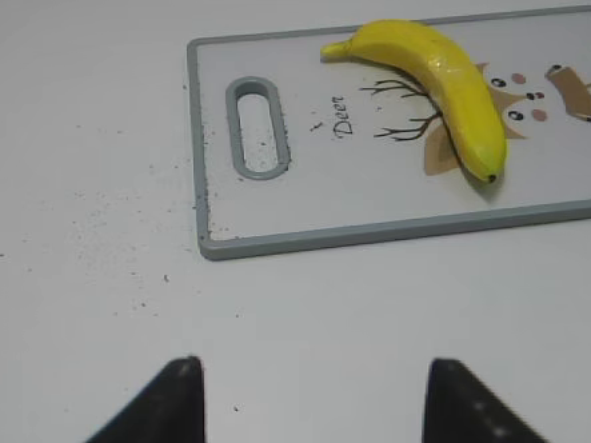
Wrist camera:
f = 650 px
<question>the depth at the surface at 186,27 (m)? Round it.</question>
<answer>0.58 metres</answer>
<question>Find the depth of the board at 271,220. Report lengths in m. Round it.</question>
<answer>0.43 metres</answer>
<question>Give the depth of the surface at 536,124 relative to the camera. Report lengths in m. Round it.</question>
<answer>0.48 metres</answer>
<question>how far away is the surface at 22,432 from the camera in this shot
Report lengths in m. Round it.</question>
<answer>0.35 metres</answer>
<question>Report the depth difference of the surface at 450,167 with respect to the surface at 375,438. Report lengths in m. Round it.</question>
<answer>0.11 metres</answer>
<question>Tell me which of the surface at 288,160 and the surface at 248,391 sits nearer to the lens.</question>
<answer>the surface at 248,391</answer>
